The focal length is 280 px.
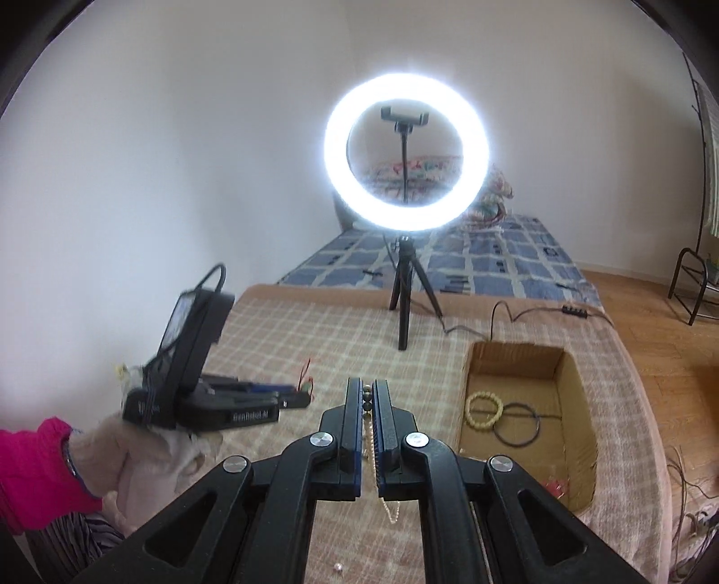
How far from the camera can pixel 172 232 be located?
51.4cm

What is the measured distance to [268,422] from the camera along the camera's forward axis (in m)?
0.191

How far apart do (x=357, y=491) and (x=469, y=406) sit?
340 millimetres

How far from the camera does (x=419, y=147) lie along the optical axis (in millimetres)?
1381

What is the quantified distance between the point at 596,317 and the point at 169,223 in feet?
3.332

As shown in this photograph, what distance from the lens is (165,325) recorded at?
0.525 metres

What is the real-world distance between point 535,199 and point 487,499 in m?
1.742

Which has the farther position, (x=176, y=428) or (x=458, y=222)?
(x=458, y=222)

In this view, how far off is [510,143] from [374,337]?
1443mm

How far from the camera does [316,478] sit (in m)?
0.063

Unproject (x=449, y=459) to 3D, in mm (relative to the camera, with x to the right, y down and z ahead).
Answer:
(23, 39, 63)

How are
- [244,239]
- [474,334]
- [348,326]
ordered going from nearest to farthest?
1. [474,334]
2. [348,326]
3. [244,239]

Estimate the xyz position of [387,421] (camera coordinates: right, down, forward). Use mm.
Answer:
(8, 36, 86)

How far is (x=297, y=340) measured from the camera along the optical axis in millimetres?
563

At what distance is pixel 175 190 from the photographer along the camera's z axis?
19.50 inches

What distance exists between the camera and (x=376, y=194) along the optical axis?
1.459ft

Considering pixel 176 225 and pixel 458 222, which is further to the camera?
pixel 458 222

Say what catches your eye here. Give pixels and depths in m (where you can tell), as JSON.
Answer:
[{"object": "black ring", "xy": [517, 425]}, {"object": "bead bracelet", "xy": [483, 404]}, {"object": "pearl strand", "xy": [374, 457]}, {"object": "cardboard box", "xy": [580, 404], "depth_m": 0.265}, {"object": "small loose pearl", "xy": [338, 568]}]
